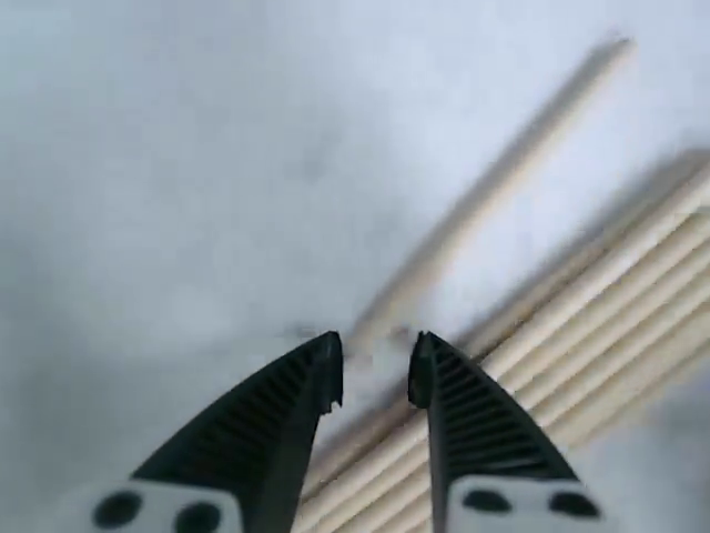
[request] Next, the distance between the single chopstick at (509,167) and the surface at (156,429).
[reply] around 12.5 cm
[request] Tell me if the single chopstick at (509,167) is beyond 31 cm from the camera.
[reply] no
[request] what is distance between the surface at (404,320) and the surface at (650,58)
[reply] around 8.9 cm
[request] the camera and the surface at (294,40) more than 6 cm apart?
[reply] yes
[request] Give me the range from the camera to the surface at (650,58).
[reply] around 12.2 cm
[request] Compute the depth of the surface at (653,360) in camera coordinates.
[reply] around 13.9 cm
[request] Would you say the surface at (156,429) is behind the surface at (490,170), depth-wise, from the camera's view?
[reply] yes
